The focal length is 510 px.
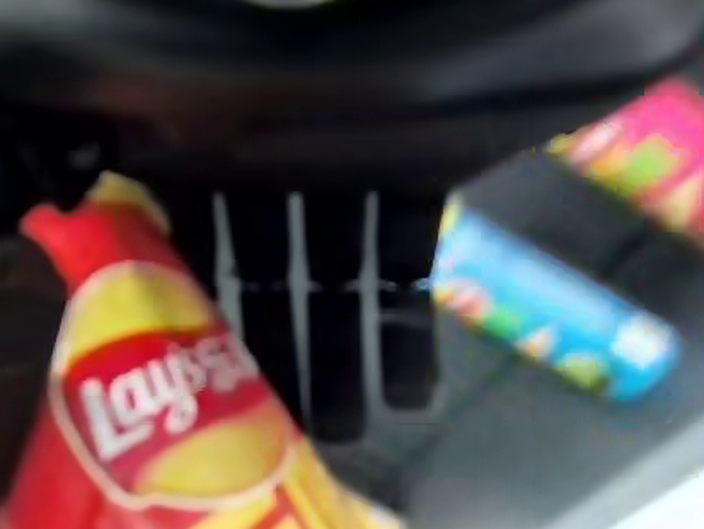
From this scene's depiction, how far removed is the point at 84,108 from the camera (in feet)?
0.206

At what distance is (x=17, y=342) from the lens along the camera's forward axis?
0.232 feet

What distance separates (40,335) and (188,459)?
0.029 m

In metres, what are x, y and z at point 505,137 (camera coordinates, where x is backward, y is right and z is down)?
(-0.072, 0.020, -0.017)

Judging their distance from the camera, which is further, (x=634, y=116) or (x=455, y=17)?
(x=634, y=116)

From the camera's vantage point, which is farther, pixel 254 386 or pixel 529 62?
pixel 254 386

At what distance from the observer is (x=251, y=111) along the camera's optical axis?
2.47 inches

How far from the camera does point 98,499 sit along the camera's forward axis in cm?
7.2

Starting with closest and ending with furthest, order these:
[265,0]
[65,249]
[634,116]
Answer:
[265,0], [65,249], [634,116]

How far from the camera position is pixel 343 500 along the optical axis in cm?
9.0

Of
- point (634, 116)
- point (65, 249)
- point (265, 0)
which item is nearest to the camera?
point (265, 0)

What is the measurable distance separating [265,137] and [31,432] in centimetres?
5.7

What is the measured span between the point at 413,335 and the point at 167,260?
0.052 metres

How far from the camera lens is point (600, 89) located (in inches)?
2.56

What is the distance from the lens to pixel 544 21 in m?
0.057

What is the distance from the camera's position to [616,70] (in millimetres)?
63

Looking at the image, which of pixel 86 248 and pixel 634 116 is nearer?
pixel 86 248

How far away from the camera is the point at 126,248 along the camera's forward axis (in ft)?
0.266

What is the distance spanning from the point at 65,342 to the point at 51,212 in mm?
21

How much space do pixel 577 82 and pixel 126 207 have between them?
6.7cm

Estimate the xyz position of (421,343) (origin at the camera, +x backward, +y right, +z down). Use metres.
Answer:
(-0.110, 0.015, 0.017)

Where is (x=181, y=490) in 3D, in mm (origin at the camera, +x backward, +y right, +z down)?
(-73, -25, 34)
